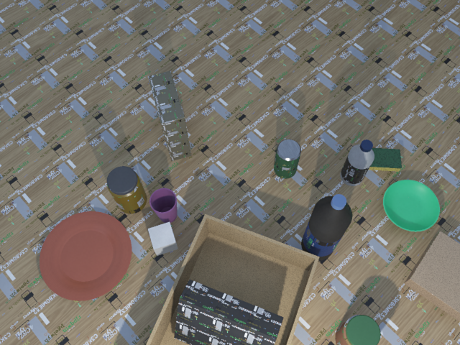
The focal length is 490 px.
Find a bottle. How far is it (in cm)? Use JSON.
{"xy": [357, 163], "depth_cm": 127.7}
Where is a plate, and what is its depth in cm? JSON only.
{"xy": [85, 256], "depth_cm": 131.0}
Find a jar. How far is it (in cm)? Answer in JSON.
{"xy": [359, 331], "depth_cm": 109.7}
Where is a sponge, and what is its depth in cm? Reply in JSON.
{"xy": [386, 159], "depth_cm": 139.8}
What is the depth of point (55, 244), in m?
1.319
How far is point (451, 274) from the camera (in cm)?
123.1
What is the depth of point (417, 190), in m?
1.370
